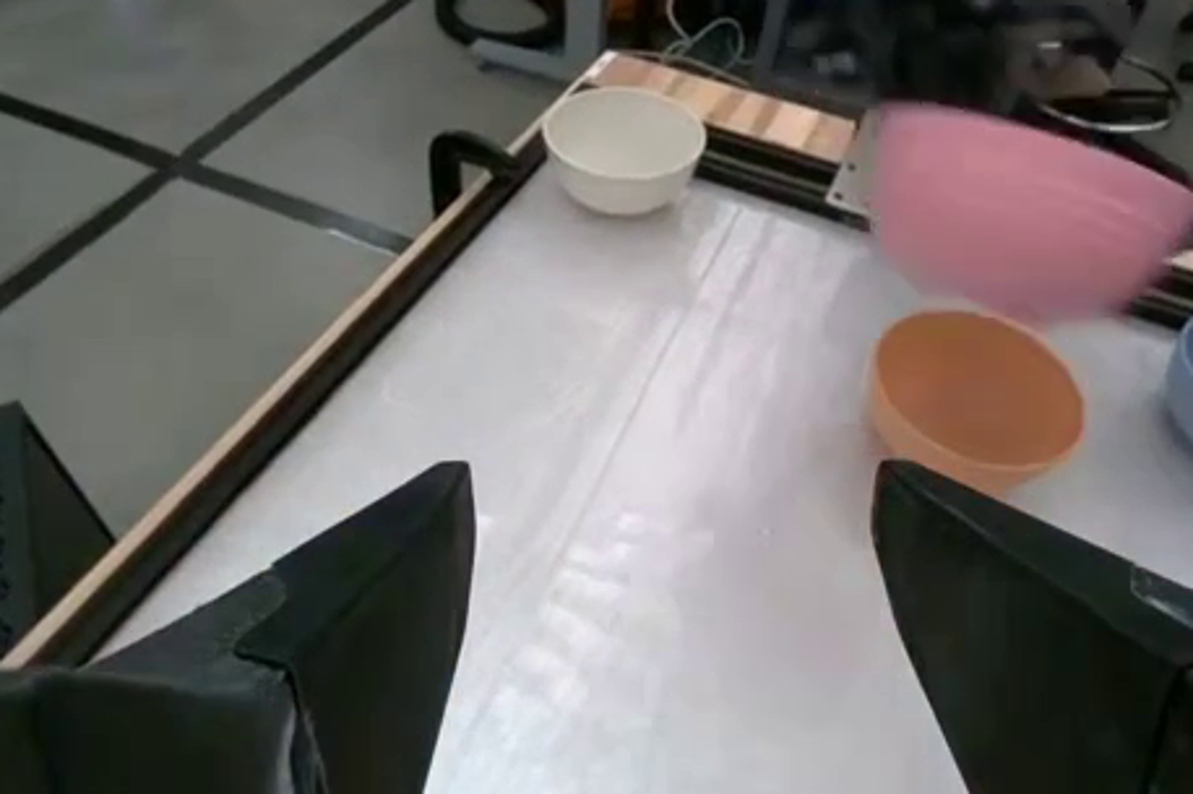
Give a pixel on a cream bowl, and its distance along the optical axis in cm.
(621, 149), 86.0 centimetres
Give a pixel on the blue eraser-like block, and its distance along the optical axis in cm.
The camera can't see the blue eraser-like block from here.
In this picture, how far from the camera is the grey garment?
I'd need a view that shows the grey garment, and this one doesn't.
